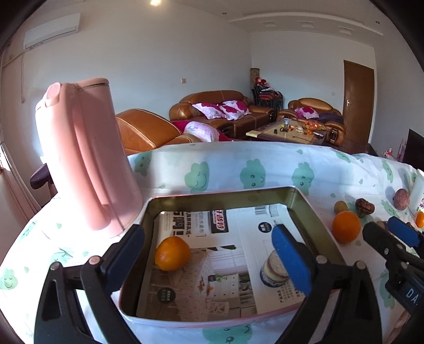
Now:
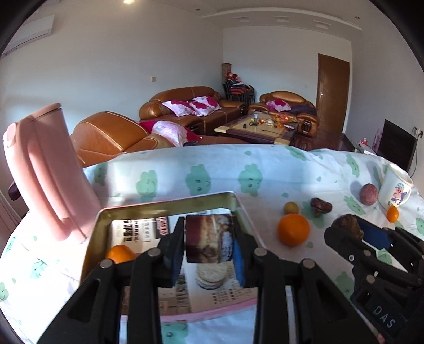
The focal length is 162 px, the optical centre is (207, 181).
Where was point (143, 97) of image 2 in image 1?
[173, 99]
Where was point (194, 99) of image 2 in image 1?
[224, 103]
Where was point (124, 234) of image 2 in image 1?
[174, 227]
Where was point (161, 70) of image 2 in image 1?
[191, 72]
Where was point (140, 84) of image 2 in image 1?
[170, 85]
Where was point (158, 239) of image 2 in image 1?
[214, 234]
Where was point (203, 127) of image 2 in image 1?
[233, 131]
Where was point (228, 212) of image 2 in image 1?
[285, 208]
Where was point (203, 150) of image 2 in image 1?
[257, 145]
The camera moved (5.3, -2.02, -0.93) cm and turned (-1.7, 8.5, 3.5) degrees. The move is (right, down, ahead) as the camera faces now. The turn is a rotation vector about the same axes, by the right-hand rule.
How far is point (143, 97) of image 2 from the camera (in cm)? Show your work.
Same point in image 1: (173, 99)
Lens distortion: too large to triangulate
Estimated depth ≈ 226.5 cm
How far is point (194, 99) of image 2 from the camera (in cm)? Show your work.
Same point in image 1: (224, 103)
Lens distortion: too large to triangulate
Estimated depth ≈ 269.7 cm
